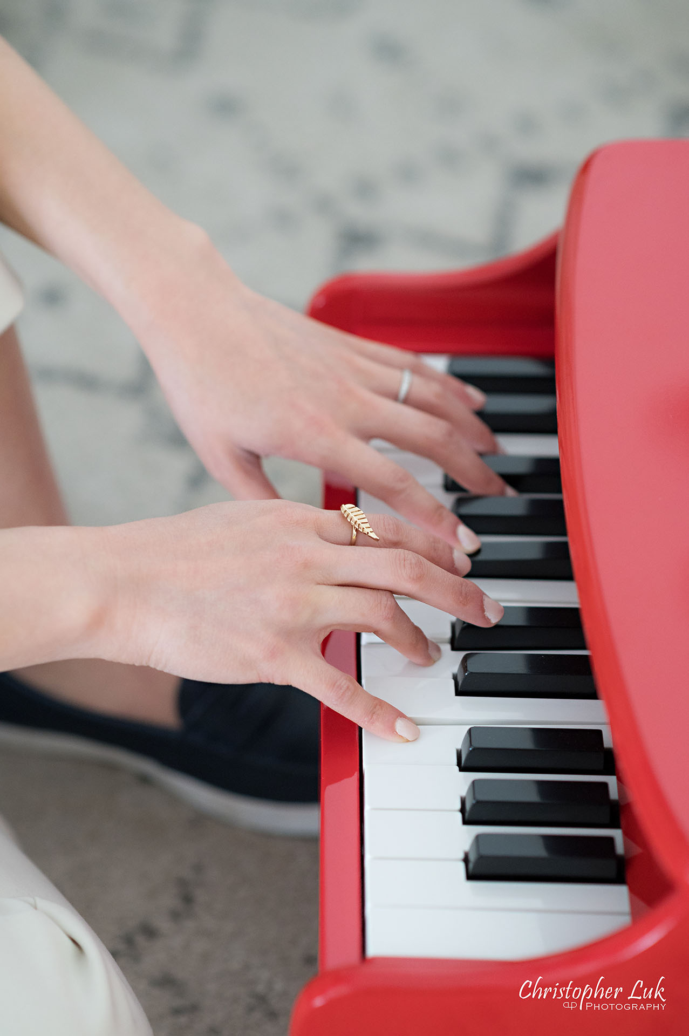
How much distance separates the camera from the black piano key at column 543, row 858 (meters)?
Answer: 0.549 m
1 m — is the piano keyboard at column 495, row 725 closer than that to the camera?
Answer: yes
